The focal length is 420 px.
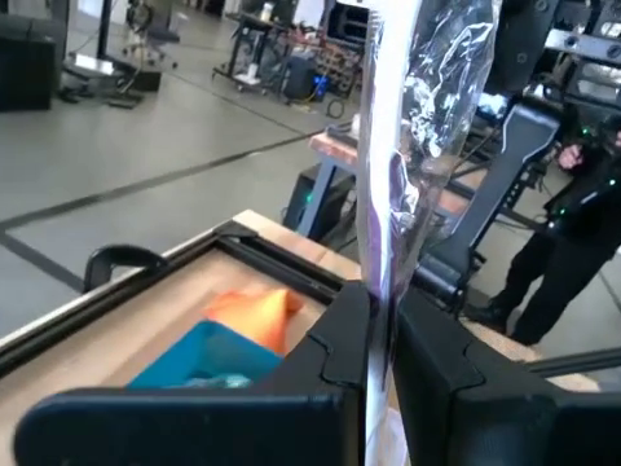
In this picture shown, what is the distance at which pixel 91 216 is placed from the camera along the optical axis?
7.315 feet

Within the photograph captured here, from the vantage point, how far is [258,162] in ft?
12.286

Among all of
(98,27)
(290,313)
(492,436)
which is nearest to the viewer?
(492,436)

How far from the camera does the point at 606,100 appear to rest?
0.702 ft

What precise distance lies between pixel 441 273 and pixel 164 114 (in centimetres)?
393.5

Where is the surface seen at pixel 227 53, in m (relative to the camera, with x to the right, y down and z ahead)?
(-1.209, -2.620, 6.218)

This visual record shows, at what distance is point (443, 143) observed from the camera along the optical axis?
0.088 m

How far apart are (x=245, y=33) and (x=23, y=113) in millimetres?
3469

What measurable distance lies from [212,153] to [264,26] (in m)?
2.834

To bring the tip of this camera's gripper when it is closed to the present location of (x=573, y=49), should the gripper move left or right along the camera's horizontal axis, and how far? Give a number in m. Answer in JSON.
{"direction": "right", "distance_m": 0.121}

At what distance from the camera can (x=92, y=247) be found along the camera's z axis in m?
2.003

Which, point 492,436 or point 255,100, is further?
point 255,100

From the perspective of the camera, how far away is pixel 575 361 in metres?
0.568

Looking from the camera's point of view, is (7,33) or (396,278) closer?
(396,278)

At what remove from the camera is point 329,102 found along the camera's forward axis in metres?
5.832

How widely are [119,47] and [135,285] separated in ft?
16.384

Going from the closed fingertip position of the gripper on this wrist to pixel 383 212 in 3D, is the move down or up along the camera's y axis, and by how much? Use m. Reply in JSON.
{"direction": "up", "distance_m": 0.024}

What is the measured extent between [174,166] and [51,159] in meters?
0.757

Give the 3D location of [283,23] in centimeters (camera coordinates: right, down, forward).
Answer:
(-33.7, -271.7, 547.9)

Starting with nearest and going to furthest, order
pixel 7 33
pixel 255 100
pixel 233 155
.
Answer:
pixel 7 33
pixel 233 155
pixel 255 100

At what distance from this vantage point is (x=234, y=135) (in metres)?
4.194

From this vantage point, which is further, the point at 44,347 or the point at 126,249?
the point at 126,249

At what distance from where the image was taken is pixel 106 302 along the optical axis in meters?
0.524

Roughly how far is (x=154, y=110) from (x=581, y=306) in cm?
411.2

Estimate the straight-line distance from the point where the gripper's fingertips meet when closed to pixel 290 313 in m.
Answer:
0.541

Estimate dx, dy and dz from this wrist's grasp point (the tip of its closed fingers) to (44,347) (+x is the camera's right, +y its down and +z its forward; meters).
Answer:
(-0.294, 0.100, 0.344)

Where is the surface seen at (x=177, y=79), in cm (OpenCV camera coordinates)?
(-163.3, -189.9, 530.5)
